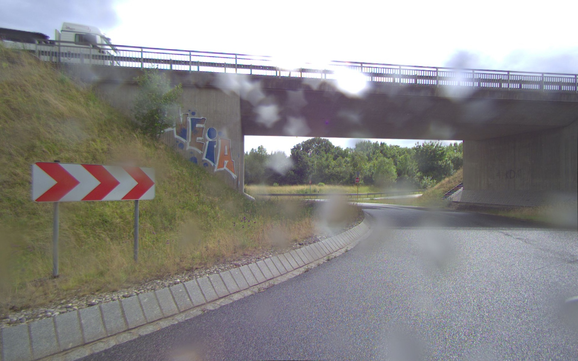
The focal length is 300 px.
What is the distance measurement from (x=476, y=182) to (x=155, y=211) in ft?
91.1

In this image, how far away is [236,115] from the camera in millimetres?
14638

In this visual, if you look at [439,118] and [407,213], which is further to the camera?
[439,118]

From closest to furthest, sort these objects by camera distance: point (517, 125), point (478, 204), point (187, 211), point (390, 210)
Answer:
point (187, 211), point (390, 210), point (517, 125), point (478, 204)

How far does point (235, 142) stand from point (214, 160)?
1.36 metres

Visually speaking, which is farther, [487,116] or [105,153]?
[487,116]

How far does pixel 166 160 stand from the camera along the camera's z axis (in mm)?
10726

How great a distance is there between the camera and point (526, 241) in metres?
7.76

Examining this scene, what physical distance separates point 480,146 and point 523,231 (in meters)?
19.6

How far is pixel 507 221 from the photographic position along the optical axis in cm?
1259

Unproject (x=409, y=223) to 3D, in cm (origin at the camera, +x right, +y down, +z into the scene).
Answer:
(437, 144, 1095)

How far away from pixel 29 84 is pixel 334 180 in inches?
2401

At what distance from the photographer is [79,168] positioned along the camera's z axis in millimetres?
4140

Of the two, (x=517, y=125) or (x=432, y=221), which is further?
(x=517, y=125)

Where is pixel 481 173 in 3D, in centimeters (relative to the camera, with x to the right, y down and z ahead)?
(1678, -78, 2612)

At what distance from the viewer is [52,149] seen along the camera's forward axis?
7863 millimetres

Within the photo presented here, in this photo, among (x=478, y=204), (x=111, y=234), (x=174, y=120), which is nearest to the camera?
(x=111, y=234)

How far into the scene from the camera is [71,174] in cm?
408

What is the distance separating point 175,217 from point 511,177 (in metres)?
25.4

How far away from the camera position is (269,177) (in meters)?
80.0

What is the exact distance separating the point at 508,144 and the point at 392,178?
146ft

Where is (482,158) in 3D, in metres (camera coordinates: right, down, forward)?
(16.77, -1.99, 25.97)

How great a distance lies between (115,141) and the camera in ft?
31.9
